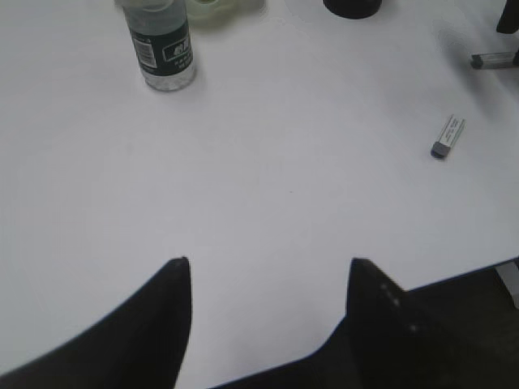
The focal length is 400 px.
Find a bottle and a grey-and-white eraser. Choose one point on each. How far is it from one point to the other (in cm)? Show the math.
Bottle: at (157, 22), depth ≈ 36.6 cm
Grey-and-white eraser: at (455, 126), depth ≈ 41.4 cm
Difference in the image plane ≈ 30.7 cm
Depth difference = 41.4 − 36.6 = 4.8 cm
Distance = √(difference in the image plane² + depth difference²) = √(30.7² + 4.8²) = 31.1 cm
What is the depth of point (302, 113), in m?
0.430
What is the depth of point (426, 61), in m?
0.477
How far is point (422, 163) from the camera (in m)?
0.401
